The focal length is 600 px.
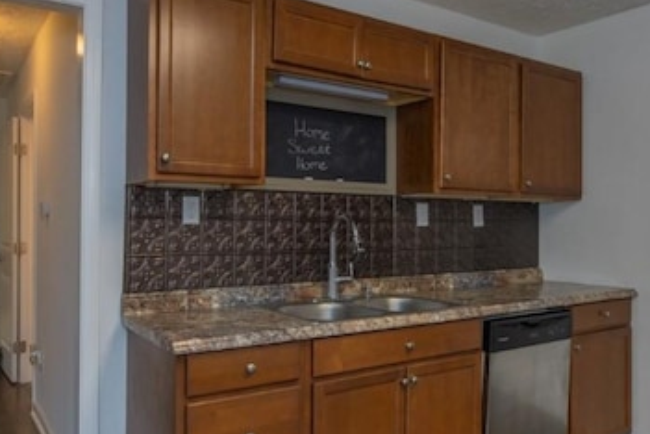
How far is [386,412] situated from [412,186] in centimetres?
119

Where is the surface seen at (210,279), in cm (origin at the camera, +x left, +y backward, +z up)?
(49, -261, -27)

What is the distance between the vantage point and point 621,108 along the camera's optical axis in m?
3.40

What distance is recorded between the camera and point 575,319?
3.01 metres

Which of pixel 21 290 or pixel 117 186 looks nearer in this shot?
pixel 117 186

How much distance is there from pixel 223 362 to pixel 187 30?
1.19m

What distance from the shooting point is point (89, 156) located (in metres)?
2.40

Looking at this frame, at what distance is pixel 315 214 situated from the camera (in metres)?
2.95

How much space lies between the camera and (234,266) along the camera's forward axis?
8.78 feet

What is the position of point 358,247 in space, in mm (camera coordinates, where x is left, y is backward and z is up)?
(-172, -2989, -152)

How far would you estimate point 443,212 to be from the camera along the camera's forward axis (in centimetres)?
345

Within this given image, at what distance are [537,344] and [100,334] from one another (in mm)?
1956

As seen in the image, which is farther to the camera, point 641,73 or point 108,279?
point 641,73

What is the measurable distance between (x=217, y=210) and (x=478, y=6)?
1.93 m

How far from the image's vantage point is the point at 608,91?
137 inches

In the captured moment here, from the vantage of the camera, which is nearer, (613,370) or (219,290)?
(219,290)

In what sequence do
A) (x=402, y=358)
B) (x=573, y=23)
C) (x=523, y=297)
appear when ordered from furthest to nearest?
(x=573, y=23) > (x=523, y=297) > (x=402, y=358)

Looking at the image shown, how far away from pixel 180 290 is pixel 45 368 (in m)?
1.65

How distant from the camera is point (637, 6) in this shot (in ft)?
10.8

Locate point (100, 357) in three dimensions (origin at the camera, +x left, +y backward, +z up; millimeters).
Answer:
(877, -2418, -550)

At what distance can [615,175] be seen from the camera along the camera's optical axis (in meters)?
3.43

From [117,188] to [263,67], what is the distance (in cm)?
76

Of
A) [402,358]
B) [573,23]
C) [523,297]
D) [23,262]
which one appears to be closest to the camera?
[402,358]
